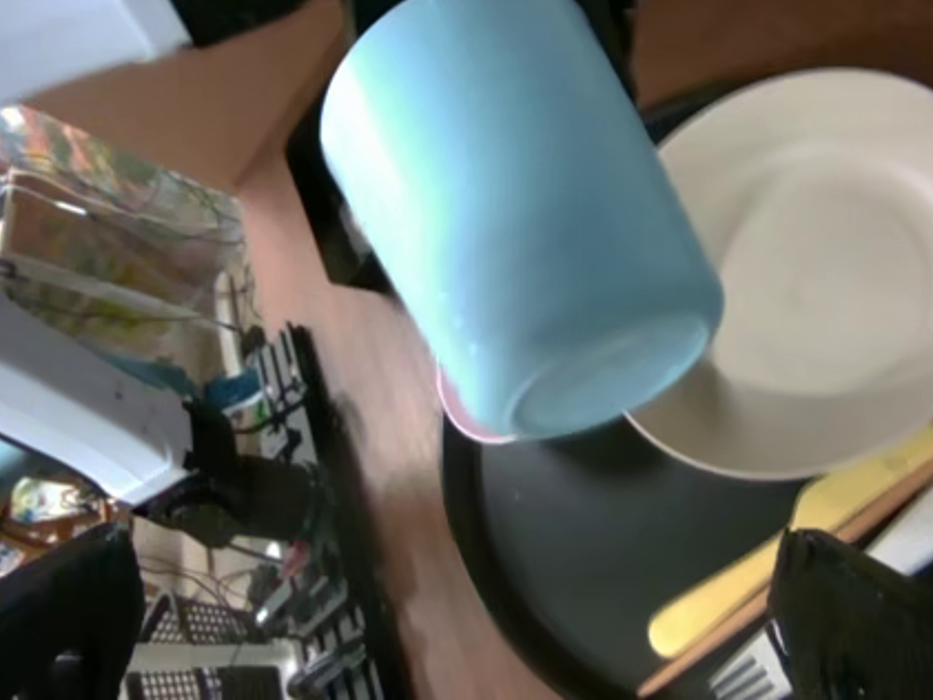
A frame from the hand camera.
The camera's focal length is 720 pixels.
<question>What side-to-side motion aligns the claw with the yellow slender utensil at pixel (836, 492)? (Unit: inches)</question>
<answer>right by 6.8</answer>
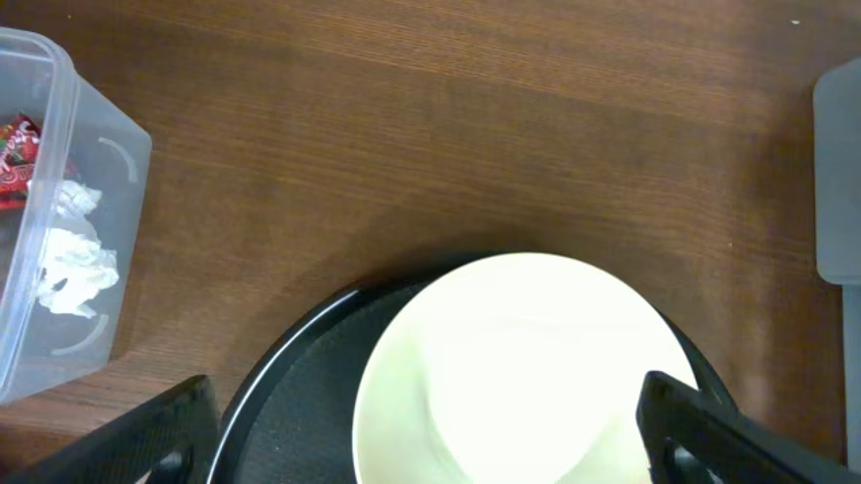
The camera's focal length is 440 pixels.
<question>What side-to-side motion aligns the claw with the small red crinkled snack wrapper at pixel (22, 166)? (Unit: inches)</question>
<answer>left by 10.0</answer>
